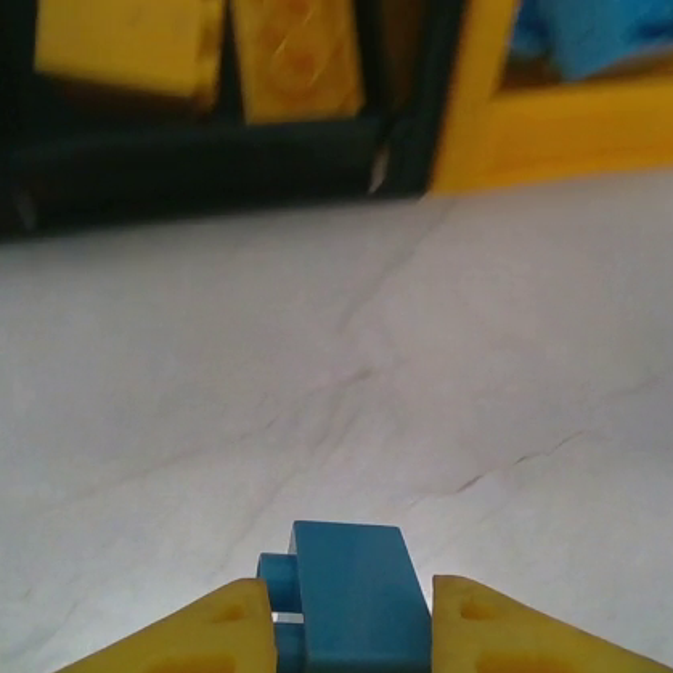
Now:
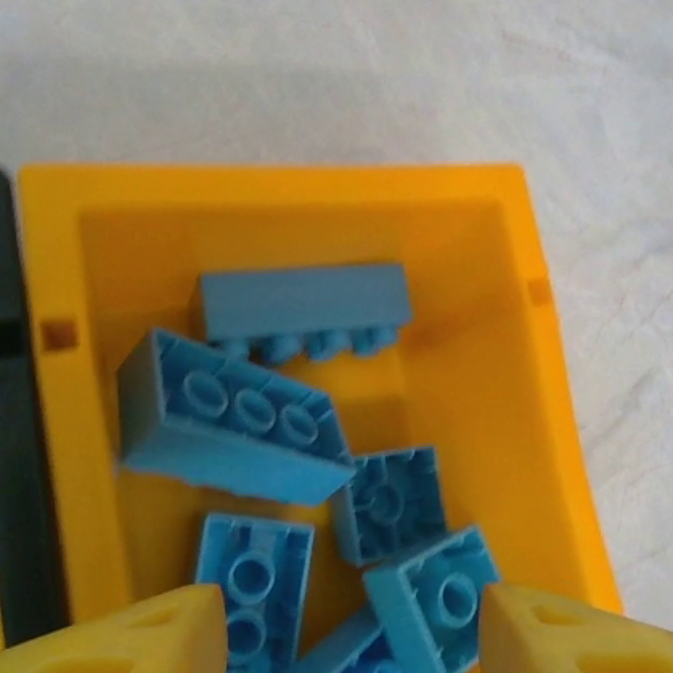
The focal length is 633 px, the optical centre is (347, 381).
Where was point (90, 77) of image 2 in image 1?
out of view
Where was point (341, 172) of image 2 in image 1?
out of view
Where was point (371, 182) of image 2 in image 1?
out of view
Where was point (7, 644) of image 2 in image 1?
on the gripper
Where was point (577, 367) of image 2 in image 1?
out of view
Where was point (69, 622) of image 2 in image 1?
on the gripper
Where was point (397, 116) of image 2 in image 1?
out of view
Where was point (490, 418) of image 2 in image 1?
out of view
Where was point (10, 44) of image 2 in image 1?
out of view
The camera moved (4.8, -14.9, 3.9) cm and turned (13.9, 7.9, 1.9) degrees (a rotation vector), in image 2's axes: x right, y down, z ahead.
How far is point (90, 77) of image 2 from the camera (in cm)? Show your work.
Match in image 1: out of view, so can't triangulate
Estimated depth ≈ 20.7 cm
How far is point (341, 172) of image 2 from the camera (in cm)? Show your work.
Match in image 1: out of view, so can't triangulate
Estimated depth ≈ 14.8 cm
